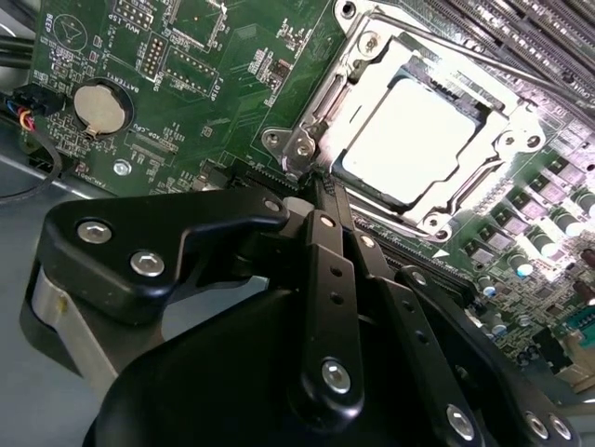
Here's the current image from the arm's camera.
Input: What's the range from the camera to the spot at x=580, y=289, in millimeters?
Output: About 194 millimeters.
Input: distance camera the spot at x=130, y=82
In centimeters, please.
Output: I'd say 14.6 centimeters.
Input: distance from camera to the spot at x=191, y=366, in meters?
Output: It's 0.063 meters away.
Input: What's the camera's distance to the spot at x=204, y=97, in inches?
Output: 5.9 inches, roughly.
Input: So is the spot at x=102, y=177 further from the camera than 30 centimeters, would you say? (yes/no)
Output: no
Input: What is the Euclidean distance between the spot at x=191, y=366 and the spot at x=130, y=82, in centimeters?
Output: 12.6 centimeters or so.
